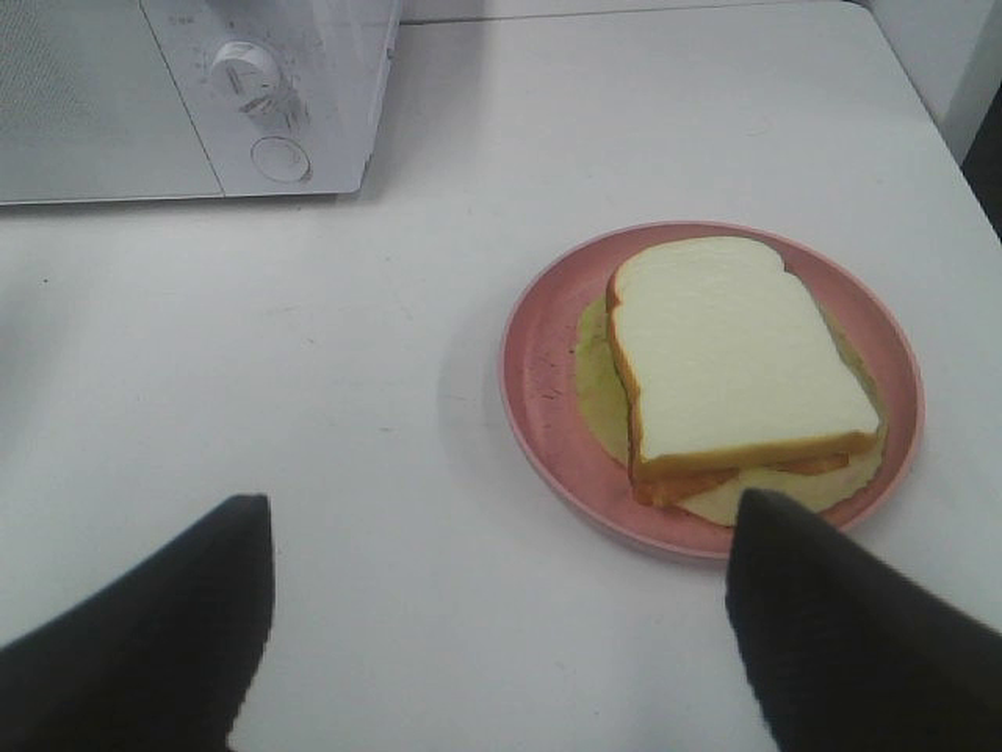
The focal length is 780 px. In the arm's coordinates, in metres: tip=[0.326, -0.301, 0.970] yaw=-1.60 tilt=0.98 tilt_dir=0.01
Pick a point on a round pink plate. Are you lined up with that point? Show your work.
Round pink plate: at (540, 368)
Spot straight below the gripper: below the picture
Error right in the picture ≈ 0.016 m
Error up in the picture ≈ 0.187 m
Picture right, in the arm's axes = (cos(yaw), sin(yaw)) = (cos(-1.60), sin(-1.60)) = (-0.029, -1.000)
Picture up, in the arm's axes = (-sin(yaw), cos(yaw)) = (1.000, -0.029)
Move = error right × picture right + error up × picture up = 0.016 × (-0.029, -1.000) + 0.187 × (1.000, -0.029) = (0.187, -0.021) m
Target = tip + move = (0.326, -0.301) + (0.187, -0.021) = (0.513, -0.322) m
Distance to move = √(0.187² + (-0.021)²) = 0.188 m
Lined up (within 0.02 m)? 0.188 ≥ 0.02, so no
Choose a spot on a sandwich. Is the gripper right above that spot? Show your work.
Sandwich: at (728, 368)
Spot straight below the gripper: below the picture
Error right in the picture ≈ 0.100 m
Error up in the picture ≈ 0.156 m
Picture right, in the arm's axes = (cos(yaw), sin(yaw)) = (cos(-1.60), sin(-1.60)) = (-0.029, -1.000)
Picture up, in the arm's axes = (-sin(yaw), cos(yaw)) = (1.000, -0.029)
Move = error right × picture right + error up × picture up = 0.100 × (-0.029, -1.000) + 0.156 × (1.000, -0.029) = (0.153, -0.105) m
Target = tip + move = (0.326, -0.301) + (0.153, -0.105) = (0.479, -0.406) m
Distance to move = √(0.153² + (-0.105)²) = 0.186 m
Lined up (within 0.02 m)? 0.186 ≥ 0.02, so no
